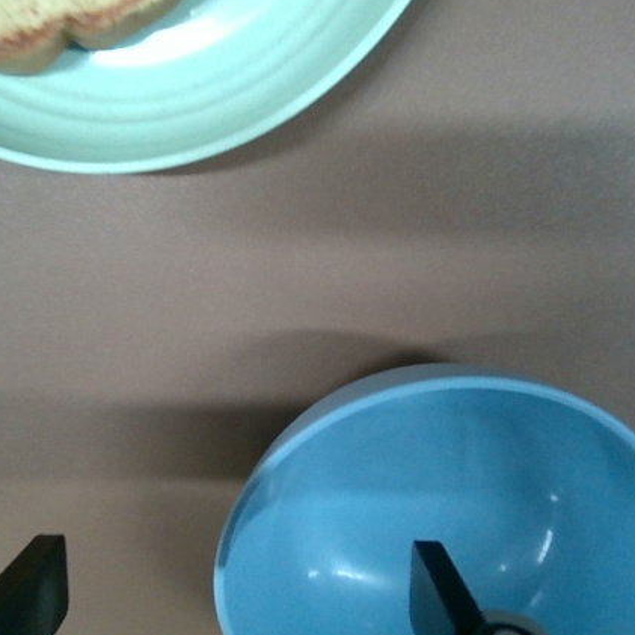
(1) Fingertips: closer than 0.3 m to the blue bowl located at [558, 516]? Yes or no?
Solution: yes
